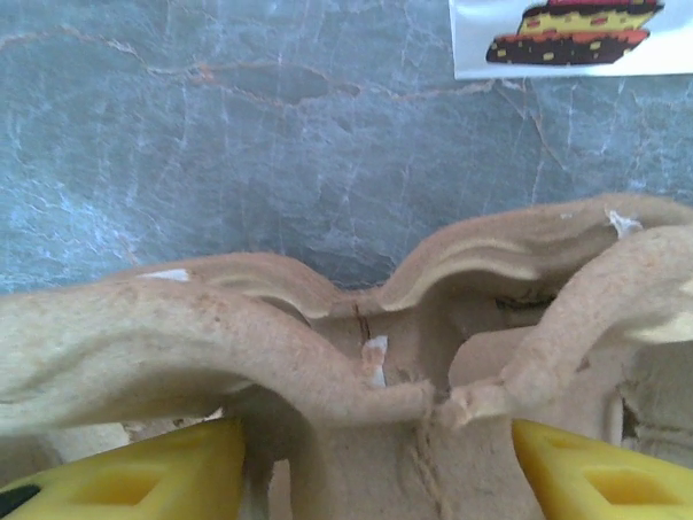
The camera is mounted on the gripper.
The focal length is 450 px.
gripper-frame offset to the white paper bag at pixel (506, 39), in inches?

1.7 to the right; 3.0 up; 3.6 forward

